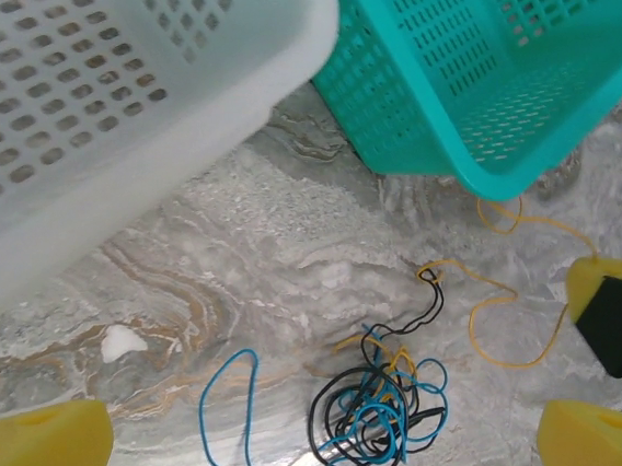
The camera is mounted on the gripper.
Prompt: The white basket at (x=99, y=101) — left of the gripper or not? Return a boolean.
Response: True

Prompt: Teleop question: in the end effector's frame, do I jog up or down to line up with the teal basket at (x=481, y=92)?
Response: up

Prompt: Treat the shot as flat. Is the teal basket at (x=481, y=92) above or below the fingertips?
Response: Above

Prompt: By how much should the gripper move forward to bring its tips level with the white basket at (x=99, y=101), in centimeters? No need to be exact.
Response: 16

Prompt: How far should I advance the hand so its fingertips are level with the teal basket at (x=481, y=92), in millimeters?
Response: 310

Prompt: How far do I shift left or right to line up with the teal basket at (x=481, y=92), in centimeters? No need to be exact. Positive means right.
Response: 13

